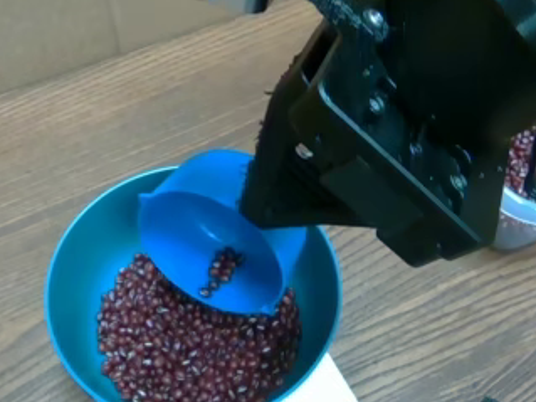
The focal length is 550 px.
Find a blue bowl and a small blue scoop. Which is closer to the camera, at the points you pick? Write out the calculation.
Blue bowl: at (98, 248), depth ≈ 35.6 cm
Small blue scoop: at (192, 222), depth ≈ 29.2 cm
Compare the depths: 29.2 < 35.6
Closer: small blue scoop
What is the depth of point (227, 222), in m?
0.277
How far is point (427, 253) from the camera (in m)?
0.155
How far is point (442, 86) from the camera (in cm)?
14.0
